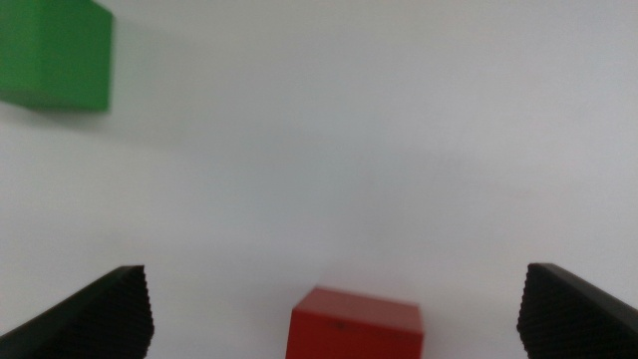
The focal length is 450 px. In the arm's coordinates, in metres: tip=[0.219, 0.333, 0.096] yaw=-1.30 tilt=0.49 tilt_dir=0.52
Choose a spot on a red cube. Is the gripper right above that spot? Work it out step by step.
Red cube: pixel (349, 325)
Spot straight below the gripper: (357, 275)
Error right in the image ≈ -0.001 m
Error up in the image ≈ -0.015 m
Image right, in the arm's axes = (cos(yaw), sin(yaw)) = (cos(-1.30), sin(-1.30)) = (0.267, -0.964)
Image up, in the arm's axes = (-sin(yaw), cos(yaw)) = (0.964, 0.267)
Move = error right × image right + error up × image up = -0.001 × (0.267, -0.964) + (-0.015) × (0.964, 0.267) = (-0.015, -0.003) m
New position = tip + move = (0.219, 0.333) + (-0.015, -0.003) = (0.204, 0.330) m
Distance to move = √((-0.015)² + (-0.003)²) = 0.015 m
Lined up (within 0.02 m)? 0.015 < 0.02, so yes
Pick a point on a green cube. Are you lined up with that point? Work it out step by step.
Green cube: pixel (56, 31)
Spot straight below the gripper: (357, 275)
Error right in the image ≈ -0.123 m
Error up in the image ≈ 0.103 m
Image right, in the arm's axes = (cos(yaw), sin(yaw)) = (cos(-1.30), sin(-1.30)) = (0.267, -0.964)
Image up, in the arm's axes = (-sin(yaw), cos(yaw)) = (0.964, 0.267)
Move = error right × image right + error up × image up = -0.123 × (0.267, -0.964) + 0.103 × (0.964, 0.267) = (0.066, 0.146) m
New position = tip + move = (0.219, 0.333) + (0.066, 0.146) = (0.285, 0.479) m
Distance to move = √(0.066² + 0.146²) = 0.160 m
Lined up (within 0.02 m)? 0.160 ≥ 0.02, so no
